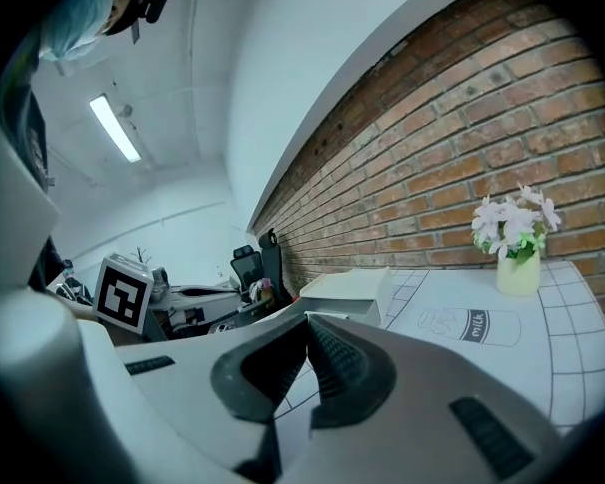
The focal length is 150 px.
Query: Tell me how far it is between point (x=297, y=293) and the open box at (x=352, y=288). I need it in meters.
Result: 1.42 meters.
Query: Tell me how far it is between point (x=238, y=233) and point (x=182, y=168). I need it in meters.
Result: 1.84 meters.
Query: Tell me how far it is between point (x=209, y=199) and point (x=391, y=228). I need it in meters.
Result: 3.12 meters.
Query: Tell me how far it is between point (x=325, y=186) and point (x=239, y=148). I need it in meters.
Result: 1.34 meters.
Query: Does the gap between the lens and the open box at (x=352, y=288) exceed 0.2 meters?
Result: Yes.
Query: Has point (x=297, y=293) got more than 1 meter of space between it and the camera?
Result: Yes.
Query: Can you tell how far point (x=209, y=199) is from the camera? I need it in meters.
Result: 2.64 meters.
